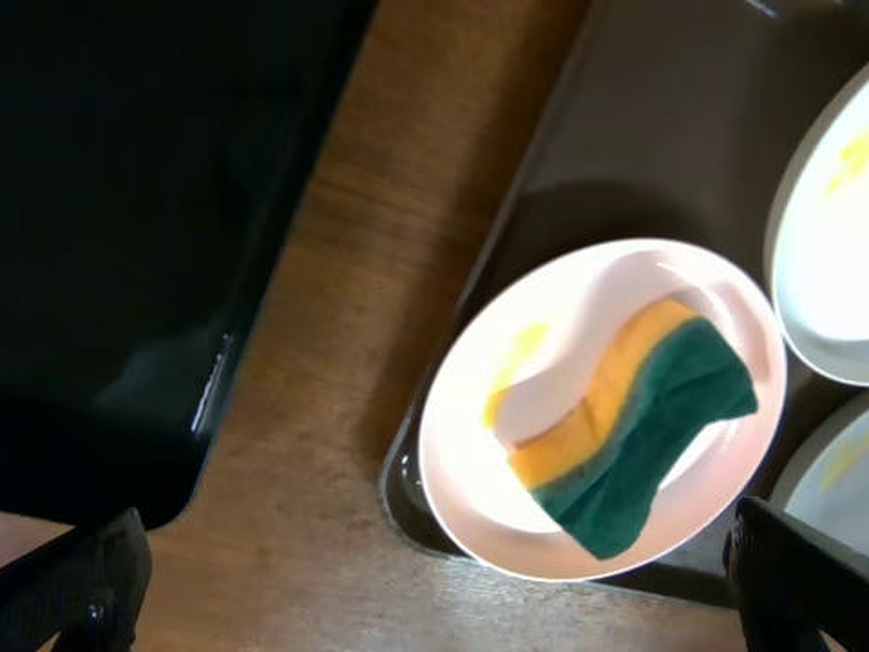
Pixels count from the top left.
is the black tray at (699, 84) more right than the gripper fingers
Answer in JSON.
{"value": true}

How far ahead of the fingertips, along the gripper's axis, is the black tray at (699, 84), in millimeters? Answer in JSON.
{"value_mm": 201}

